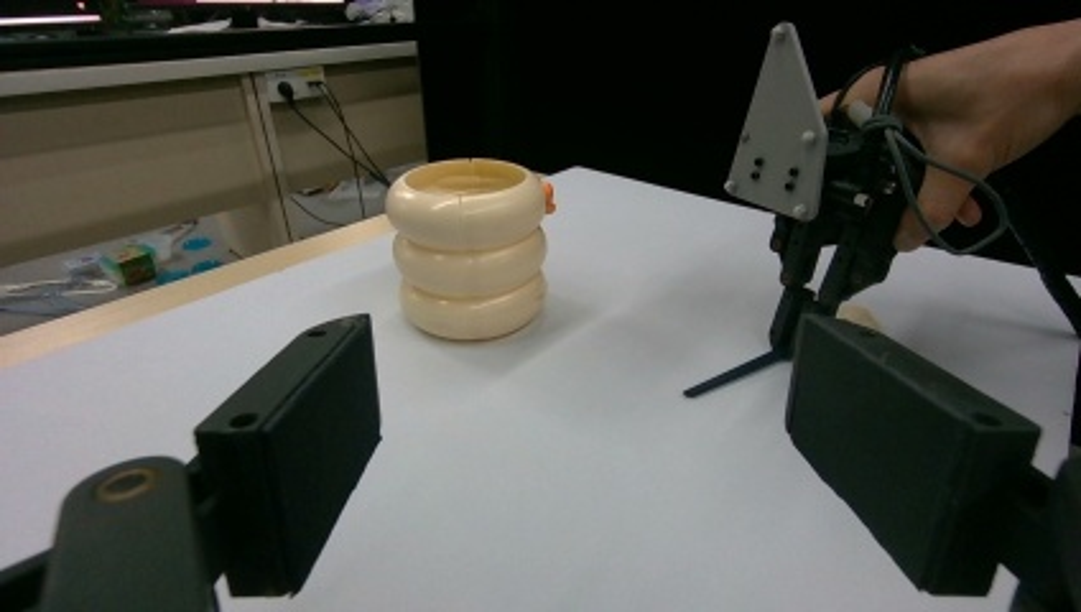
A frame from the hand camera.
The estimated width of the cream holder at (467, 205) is 0.10 m.
